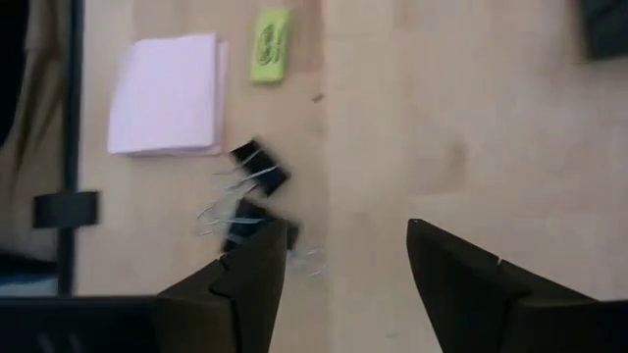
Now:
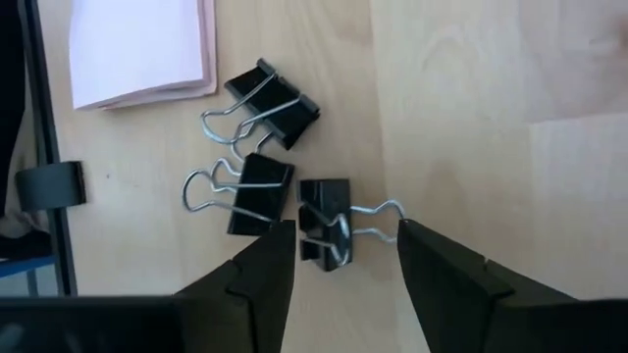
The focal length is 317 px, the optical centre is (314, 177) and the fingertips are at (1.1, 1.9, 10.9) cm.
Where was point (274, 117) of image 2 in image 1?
[260, 176]
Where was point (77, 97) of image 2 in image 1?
[111, 145]
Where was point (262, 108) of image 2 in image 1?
[253, 170]
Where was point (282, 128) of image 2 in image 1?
[264, 184]
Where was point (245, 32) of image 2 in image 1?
[245, 118]
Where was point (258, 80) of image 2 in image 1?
[251, 151]
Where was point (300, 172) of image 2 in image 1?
[273, 213]
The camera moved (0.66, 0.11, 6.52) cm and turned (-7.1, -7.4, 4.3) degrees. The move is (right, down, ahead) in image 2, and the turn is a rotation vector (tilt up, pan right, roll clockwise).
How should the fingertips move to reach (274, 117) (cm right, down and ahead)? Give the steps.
Match in image 1: (260, 176)
Lens distortion: small
Without the rotation = (260, 176) rotated by (7.1, 7.4, -4.3) degrees = (300, 139)
Disparity in x = 300 - 274 = 26 px
Pixels from centre = 300 - 314 = -14 px
Depth = (focal length × move right - pixels from centre × move ahead) / disparity = (317 × 0.66 - (-14) × 6.52) / 26 = (209.22 - (-91.28)) / 26 = 300.5 / 26 = 11.6 cm
Right of the camera = (x - centre x) × depth / focal length = (274 - 314) × 11.6 / 317 = -1.5 cm
Down from the camera = (y - centre y) × depth / focal length = (117 - 177) × 11.6 / 317 = -2.2 cm
Offset = (right, down, depth) - fingertips = (-1.5, -2.2, 11.6) - (1.1, 1.9, 10.9) = (-2.6, -4.1, 0.7) cm
Is that point where the fingertips would close? no
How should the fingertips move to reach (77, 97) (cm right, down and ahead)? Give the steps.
Match in image 1: (111, 145)
Lens distortion: small
Without the rotation = (111, 145) rotated by (7.1, 7.4, -4.3) degrees = (159, 121)
Disparity in x = 159 - 77 = 82 px
Pixels from centre = 159 - 314 = -155 px
Depth = (focal length × move right - pixels from centre × move ahead) / disparity = (317 × 0.66 - (-155) × 6.52) / 82 = (209.22 - (-1010.6)) / 82 = 1219.82 / 82 = 14.9 cm
Right of the camera ≈ -11.4 cm
Down from the camera ≈ -3.8 cm
Offset = (right, down, depth) - fingertips = (-11.4, -3.8, 14.9) - (1.1, 1.9, 10.9) = (-12.5, -5.7, 4.0) cm
Is that point where the fingertips would close? no
